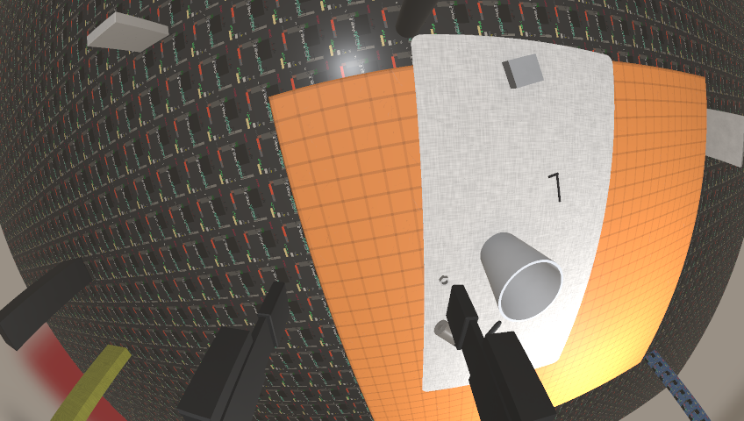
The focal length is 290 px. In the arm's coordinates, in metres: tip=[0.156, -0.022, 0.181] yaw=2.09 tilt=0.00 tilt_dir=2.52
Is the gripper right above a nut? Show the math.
Nut: pixel (444, 282)
Where the gripper would land: (369, 191)
Gap right in the image ~ 0.106 m
Gap up in the image ~ -0.127 m
Image right, in the arm's axes = (cos(yaw), sin(yaw)) = (cos(2.09), sin(2.09)) = (-0.496, 0.868)
Image up, in the arm's axes = (-sin(yaw), cos(yaw)) = (-0.868, -0.496)
Move = gap right * image right + gap up * image up = 0.106 * (-0.496, 0.868) + (-0.127) * (-0.868, -0.496) = (0.058, 0.155) m
New position = tip + move = (0.156, -0.022) + (0.058, 0.155) = (0.214, 0.133) m
Distance to move = sqrt(0.058**2 + 0.155**2) = 0.165 m
Lined up (within 0.02 m)? 0.165 >= 0.02, so no
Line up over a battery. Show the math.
Battery: pixel (444, 331)
Where the gripper would land: (369, 191)
Gap right in the image ~ 0.112 m
Gap up in the image ~ -0.200 m
Image right, in the arm's axes = (cos(yaw), sin(yaw)) = (cos(2.09), sin(2.09)) = (-0.496, 0.868)
Image up, in the arm's axes = (-sin(yaw), cos(yaw)) = (-0.868, -0.496)
Move = gap right * image right + gap up * image up = 0.112 * (-0.496, 0.868) + (-0.200) * (-0.868, -0.496) = (0.118, 0.196) m
New position = tip + move = (0.156, -0.022) + (0.118, 0.196) = (0.274, 0.174) m
Distance to move = sqrt(0.118**2 + 0.196**2) = 0.229 m
Lined up already (within 0.02 m)? 0.229 >= 0.02, so no
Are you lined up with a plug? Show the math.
Plug: pixel (495, 327)
Where the gripper would land: (369, 191)
Gap right in the image ~ 0.206 m
Gap up in the image ~ -0.218 m
Image right, in the arm's axes = (cos(yaw), sin(yaw)) = (cos(2.09), sin(2.09)) = (-0.496, 0.868)
Image up, in the arm's axes = (-sin(yaw), cos(yaw)) = (-0.868, -0.496)
Move = gap right * image right + gap up * image up = 0.206 * (-0.496, 0.868) + (-0.218) * (-0.868, -0.496) = (0.087, 0.287) m
New position = tip + move = (0.156, -0.022) + (0.087, 0.287) = (0.243, 0.265) m
Distance to move = sqrt(0.087**2 + 0.287**2) = 0.300 m
Lined up (within 0.02 m)? 0.300 >= 0.02, so no
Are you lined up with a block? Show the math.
Block: pixel (523, 71)
Where the gripper would land: (369, 191)
Gap right in the image ~ 0.174 m
Gap up in the image ~ 0.155 m
Image right, in the arm's axes = (cos(yaw), sin(yaw)) = (cos(2.09), sin(2.09)) = (-0.496, 0.868)
Image up, in the arm's axes = (-sin(yaw), cos(yaw)) = (-0.868, -0.496)
Move = gap right * image right + gap up * image up = 0.174 * (-0.496, 0.868) + 0.155 * (-0.868, -0.496) = (-0.221, 0.074) m
New position = tip + move = (0.156, -0.022) + (-0.221, 0.074) = (-0.065, 0.052) m
Distance to move = sqrt((-0.221)**2 + 0.074**2) = 0.233 m
Lined up (within 0.02 m)? 0.233 >= 0.02, so no
